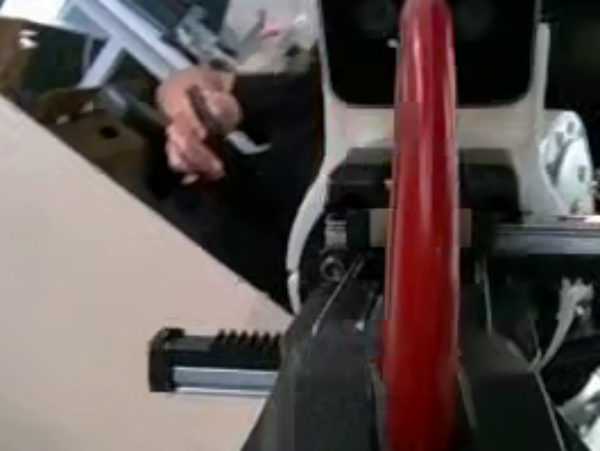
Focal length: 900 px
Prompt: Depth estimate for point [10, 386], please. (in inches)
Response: around 14.1 in

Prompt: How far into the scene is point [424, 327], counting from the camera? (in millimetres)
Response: around 68 mm

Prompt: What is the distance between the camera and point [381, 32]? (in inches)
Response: around 6.6 in

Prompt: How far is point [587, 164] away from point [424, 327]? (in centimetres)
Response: around 21.7 cm

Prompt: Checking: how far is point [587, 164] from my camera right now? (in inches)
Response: around 10.6 in

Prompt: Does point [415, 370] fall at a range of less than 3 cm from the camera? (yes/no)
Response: no

